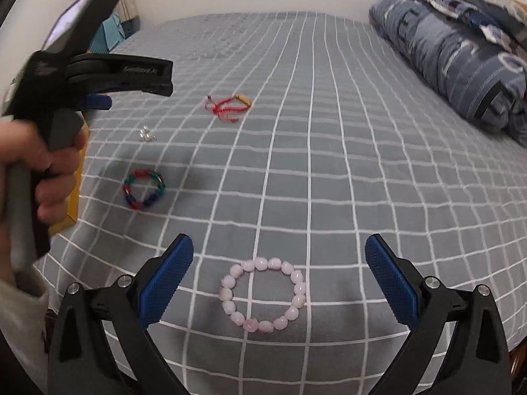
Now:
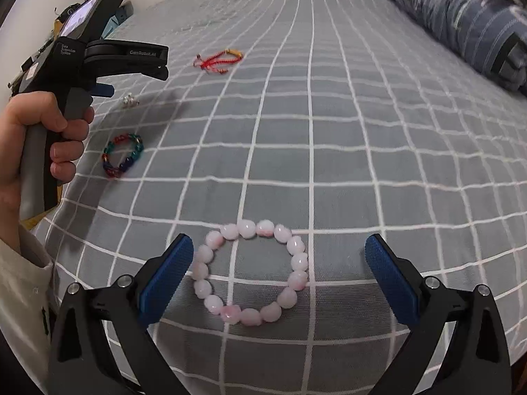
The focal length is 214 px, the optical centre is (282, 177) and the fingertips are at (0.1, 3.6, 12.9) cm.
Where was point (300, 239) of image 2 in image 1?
[300, 272]
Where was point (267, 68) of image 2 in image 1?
[273, 120]
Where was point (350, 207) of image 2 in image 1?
[337, 249]
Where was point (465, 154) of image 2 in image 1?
[435, 204]
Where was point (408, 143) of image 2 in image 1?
[387, 197]
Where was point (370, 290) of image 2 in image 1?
[351, 309]
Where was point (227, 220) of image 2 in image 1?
[245, 256]
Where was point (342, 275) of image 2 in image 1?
[331, 298]
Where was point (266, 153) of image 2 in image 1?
[274, 204]
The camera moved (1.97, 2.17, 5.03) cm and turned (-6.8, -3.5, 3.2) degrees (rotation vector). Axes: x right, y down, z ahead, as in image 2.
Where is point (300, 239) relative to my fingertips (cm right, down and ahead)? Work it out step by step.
Match in image 1: (300, 272)
Lens distortion: too large to triangulate
Estimated depth ~ 13.0 cm
Right of the camera ~ 1.2 cm
Down from the camera ~ 3.9 cm
From the fingertips = (right, down, depth) - fingertips = (1.2, 3.9, 13.0) - (0.1, 3.6, 12.9) = (1.1, 0.3, 0.1) cm
Between the fingers? yes
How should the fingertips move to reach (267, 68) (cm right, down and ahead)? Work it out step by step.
Match in image 1: (273, 120)
Lens distortion: too large to triangulate
Estimated depth ~ 25.9 cm
Right of the camera ~ -2.0 cm
Down from the camera ~ -14.7 cm
From the fingertips = (right, down, depth) - fingertips = (-2.0, -14.7, 25.9) - (0.1, 3.6, 12.9) = (-2.1, -18.3, 13.0) cm
Between the fingers? no
